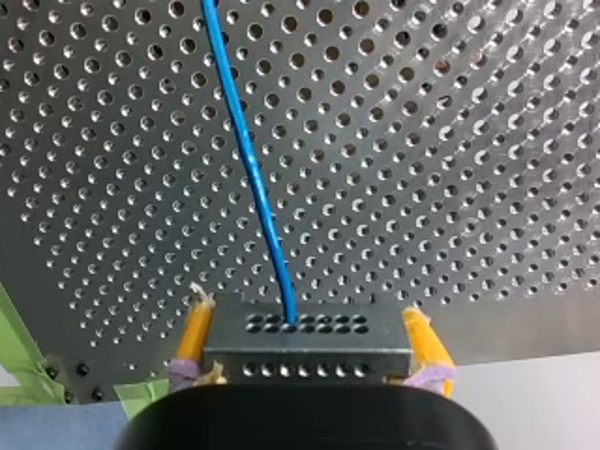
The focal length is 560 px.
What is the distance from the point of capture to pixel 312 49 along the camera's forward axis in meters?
0.316

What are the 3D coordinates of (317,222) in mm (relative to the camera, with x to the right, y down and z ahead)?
(12, -2, 387)

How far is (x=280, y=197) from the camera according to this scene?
0.374 m

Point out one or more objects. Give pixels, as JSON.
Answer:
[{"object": "connector", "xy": [304, 353]}, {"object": "blue cable", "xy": [254, 169]}]

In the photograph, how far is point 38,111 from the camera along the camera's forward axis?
0.345 metres

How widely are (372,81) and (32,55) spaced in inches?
7.67

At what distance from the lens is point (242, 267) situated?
1.331ft

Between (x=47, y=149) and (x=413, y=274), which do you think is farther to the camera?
(x=413, y=274)

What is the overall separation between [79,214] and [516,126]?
288mm

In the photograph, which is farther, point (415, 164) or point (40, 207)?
point (40, 207)

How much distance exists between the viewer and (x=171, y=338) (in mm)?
446

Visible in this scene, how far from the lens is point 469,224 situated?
0.378 meters

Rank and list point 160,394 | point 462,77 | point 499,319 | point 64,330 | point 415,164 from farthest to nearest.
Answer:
point 160,394 > point 64,330 > point 499,319 > point 415,164 > point 462,77

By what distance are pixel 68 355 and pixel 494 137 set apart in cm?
36.7

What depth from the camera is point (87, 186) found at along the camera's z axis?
0.377 meters

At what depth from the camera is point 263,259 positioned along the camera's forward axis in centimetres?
40.2

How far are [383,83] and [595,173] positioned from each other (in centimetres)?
13.9

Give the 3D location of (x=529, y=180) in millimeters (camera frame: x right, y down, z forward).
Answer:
(140, -27, 345)
